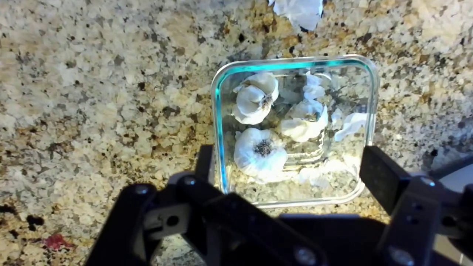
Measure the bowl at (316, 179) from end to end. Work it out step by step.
Actual size ≈ 20.3 cm
Edge pixels: (214, 136), (374, 128)
Apparent size = √((374 − 214)² + (136 − 128)²) = 160 px
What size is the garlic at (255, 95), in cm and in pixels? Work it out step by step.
Actual size ≈ 5.5 cm
Edge pixels: (254, 124), (257, 74)
Apparent size = √((257 − 254)² + (124 − 74)²) = 50 px
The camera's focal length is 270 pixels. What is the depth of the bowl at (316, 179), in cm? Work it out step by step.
Depth = focal length × actual size / apparent size = 270 × 20.3 / 160 = 34.3 cm
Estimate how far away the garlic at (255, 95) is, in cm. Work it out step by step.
Depth = focal length × actual size / apparent size = 270 × 5.5 / 50 = 29.7 cm
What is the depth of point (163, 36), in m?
0.30
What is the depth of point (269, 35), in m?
0.30
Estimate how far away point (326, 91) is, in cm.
32.7
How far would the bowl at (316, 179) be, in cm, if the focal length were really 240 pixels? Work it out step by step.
Depth = focal length × actual size / apparent size = 240 × 20.3 / 160 = 30.4 cm
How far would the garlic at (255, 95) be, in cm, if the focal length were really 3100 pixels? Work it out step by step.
Depth = focal length × actual size / apparent size = 3100 × 5.5 / 50 = 341.0 cm
